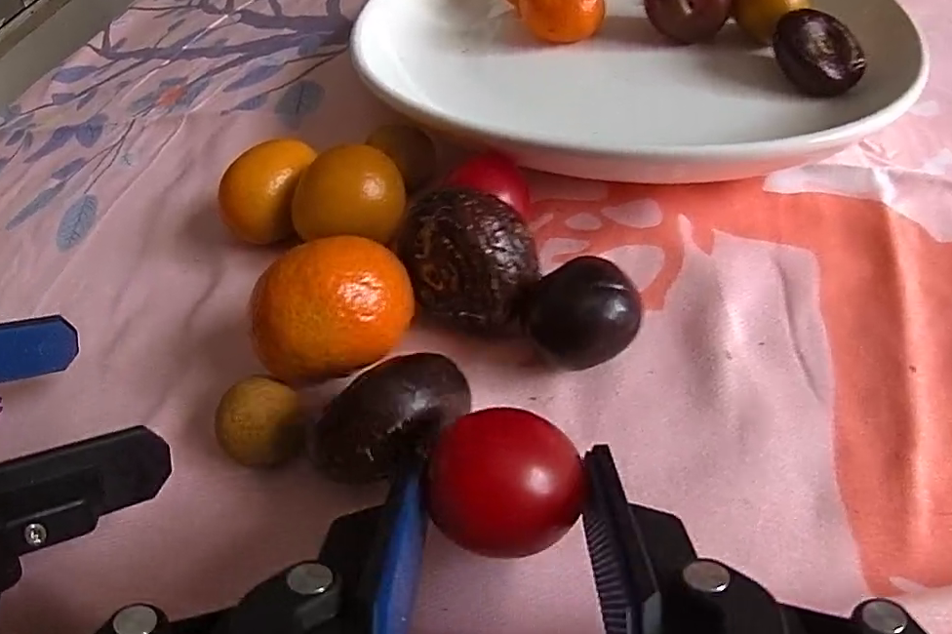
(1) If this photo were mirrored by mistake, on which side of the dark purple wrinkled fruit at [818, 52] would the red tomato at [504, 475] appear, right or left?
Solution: right
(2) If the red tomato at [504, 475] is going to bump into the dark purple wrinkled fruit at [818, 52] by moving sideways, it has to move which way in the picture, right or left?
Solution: right
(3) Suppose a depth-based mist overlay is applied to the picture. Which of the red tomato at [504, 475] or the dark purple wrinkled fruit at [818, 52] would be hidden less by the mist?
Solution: the red tomato
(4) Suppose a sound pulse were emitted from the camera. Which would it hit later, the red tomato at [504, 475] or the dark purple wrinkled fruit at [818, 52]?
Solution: the dark purple wrinkled fruit
